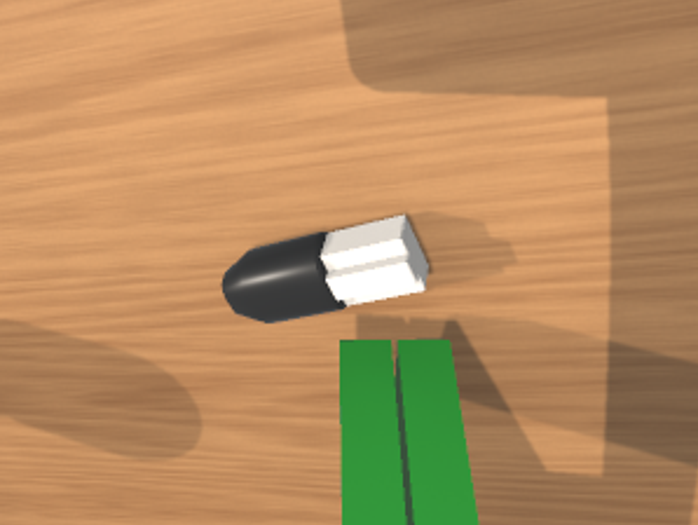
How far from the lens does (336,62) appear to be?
11.8cm

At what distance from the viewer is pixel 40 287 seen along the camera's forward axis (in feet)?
0.535

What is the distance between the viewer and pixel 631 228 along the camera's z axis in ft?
0.422

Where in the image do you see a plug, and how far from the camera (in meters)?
(326, 273), 0.134 meters

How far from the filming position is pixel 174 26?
0.118m

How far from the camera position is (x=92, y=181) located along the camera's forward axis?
0.142 metres

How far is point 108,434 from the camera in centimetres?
19.3

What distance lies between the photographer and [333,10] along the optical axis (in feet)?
0.368

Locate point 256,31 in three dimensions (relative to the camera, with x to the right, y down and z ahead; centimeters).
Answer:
(-1.4, -3.6, 11.6)

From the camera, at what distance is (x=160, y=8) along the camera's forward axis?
0.116 m

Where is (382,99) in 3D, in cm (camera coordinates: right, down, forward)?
(0.5, -2.6, 12.1)
